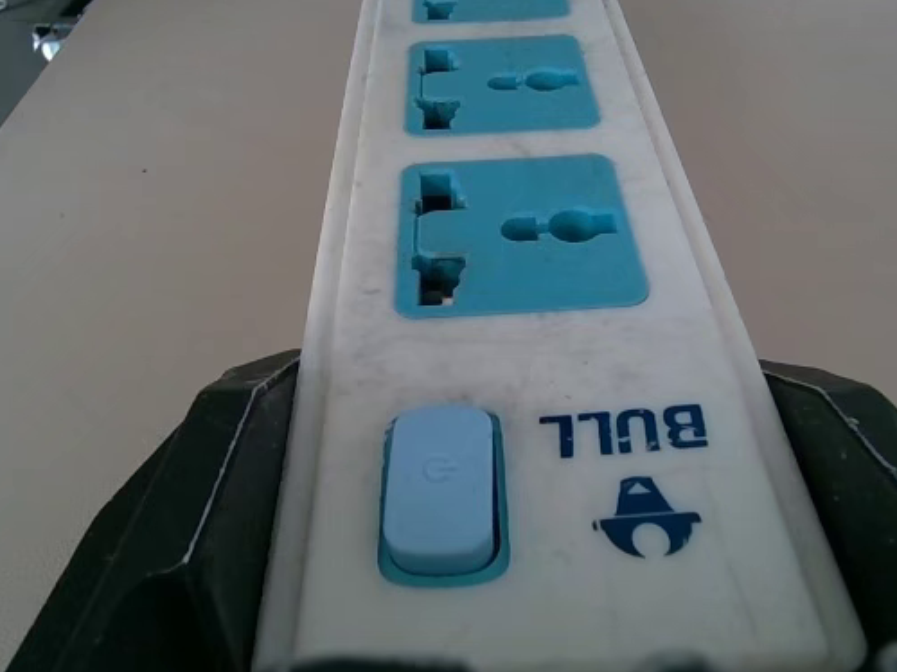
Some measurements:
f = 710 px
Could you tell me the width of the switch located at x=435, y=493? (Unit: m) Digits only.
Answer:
0.012
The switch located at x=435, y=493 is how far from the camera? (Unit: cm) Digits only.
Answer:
7.1
